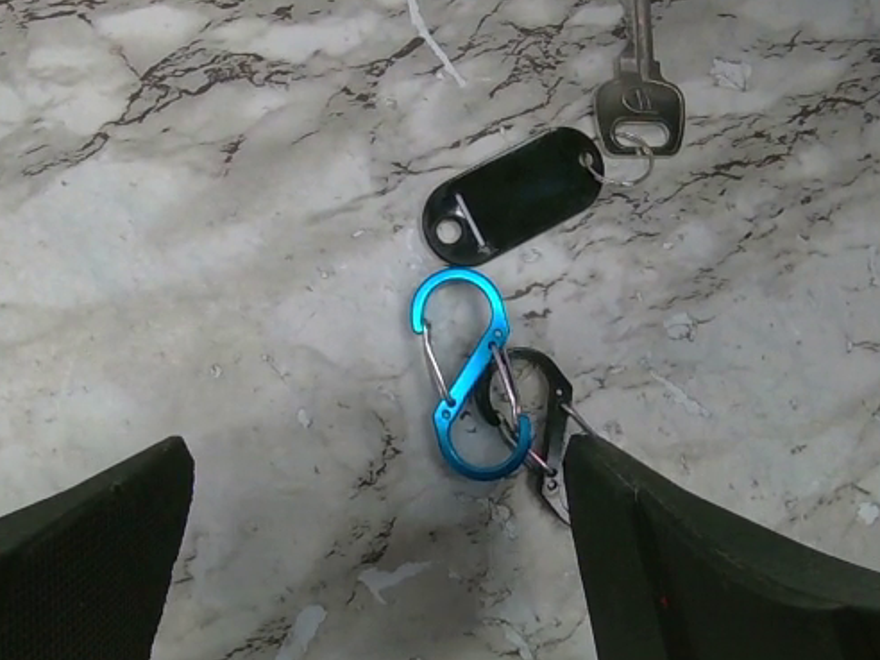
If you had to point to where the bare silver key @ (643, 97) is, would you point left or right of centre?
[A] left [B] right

B

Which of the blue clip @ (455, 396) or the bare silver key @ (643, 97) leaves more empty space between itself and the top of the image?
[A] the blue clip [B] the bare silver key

A

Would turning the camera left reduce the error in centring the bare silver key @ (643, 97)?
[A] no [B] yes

A

